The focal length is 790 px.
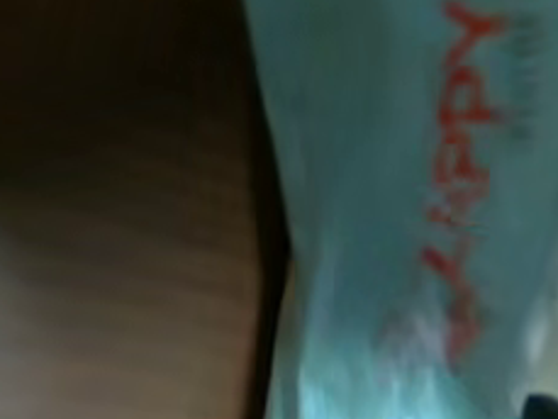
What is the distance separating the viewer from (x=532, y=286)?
0.429 feet

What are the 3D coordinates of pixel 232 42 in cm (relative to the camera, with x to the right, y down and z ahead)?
(-0.6, -2.1, 10.1)

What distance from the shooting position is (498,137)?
118mm

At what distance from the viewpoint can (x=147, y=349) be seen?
0.365 ft

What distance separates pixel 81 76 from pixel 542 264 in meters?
0.078

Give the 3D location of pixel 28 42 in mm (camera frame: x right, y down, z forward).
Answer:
(-29, -19, 87)

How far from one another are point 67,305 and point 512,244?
0.068m

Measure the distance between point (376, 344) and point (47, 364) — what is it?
1.90 inches

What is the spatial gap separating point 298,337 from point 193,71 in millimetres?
42

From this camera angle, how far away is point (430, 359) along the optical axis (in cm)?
12.5

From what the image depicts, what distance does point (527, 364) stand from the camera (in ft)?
0.444

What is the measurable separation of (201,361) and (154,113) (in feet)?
0.130

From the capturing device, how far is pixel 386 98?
10.9 centimetres

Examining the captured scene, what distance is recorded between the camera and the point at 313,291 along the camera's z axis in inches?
4.54

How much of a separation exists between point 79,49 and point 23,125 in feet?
0.036

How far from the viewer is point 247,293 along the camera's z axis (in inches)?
4.63

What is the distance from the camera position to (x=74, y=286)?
101 millimetres

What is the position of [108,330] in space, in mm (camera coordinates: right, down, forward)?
(-24, 17, 107)

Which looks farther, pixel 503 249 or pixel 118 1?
pixel 503 249
